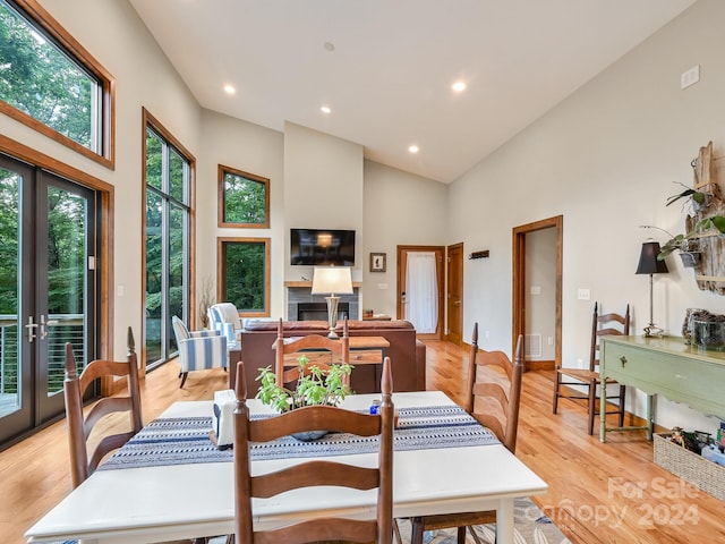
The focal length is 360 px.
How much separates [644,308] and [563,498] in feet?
6.33

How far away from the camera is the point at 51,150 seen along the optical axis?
3.14 m

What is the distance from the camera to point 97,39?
3740 millimetres

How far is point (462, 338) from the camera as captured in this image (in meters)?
7.02

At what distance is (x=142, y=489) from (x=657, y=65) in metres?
4.36

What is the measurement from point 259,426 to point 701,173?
11.1 ft

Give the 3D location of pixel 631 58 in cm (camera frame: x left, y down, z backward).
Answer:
(-243, -193, -328)

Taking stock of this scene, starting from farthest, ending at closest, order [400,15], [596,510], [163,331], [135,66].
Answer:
[163,331], [135,66], [400,15], [596,510]

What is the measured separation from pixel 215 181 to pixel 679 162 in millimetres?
6850

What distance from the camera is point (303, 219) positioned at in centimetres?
661

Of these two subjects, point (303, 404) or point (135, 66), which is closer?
point (303, 404)

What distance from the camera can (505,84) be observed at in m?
4.00

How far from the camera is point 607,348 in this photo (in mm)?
2928

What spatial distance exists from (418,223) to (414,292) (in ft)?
4.81

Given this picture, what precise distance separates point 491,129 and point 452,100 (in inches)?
36.1

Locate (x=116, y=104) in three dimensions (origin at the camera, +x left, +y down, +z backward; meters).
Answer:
(2.74, -1.86, -4.04)

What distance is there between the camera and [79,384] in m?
1.28

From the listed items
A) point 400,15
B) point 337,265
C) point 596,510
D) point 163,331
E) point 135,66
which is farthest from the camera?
point 337,265

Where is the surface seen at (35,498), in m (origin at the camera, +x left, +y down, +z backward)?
(1.95, 1.35, -2.17)

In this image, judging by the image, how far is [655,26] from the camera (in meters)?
2.99

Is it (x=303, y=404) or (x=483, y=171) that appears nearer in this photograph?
(x=303, y=404)

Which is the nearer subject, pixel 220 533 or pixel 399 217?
pixel 220 533

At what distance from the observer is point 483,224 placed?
623 centimetres
